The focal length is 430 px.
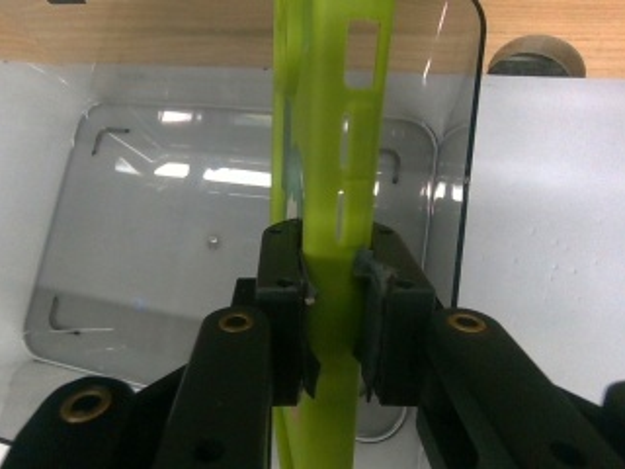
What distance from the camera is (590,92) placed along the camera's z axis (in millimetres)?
218

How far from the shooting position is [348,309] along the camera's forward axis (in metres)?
0.09

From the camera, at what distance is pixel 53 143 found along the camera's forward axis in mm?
249

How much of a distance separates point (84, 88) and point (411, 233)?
22.7 centimetres

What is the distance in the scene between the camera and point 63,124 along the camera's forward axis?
255 millimetres

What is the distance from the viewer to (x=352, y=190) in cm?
8.6

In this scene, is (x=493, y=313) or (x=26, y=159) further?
(x=26, y=159)

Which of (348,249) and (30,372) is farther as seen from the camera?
(30,372)

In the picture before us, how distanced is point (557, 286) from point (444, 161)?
0.256 ft

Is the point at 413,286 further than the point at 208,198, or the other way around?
the point at 208,198

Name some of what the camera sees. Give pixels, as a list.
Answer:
- clear bin (165, 176)

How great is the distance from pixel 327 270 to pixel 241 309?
0.85 inches

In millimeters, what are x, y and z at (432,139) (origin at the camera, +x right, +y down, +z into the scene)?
(62, -49, 225)

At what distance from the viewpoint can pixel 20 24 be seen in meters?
0.19

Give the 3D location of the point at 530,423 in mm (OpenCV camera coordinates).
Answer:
(27, 23, 53)

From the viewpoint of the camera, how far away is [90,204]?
0.25 m

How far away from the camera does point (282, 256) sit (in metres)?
0.09

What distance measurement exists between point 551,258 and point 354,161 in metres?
0.16
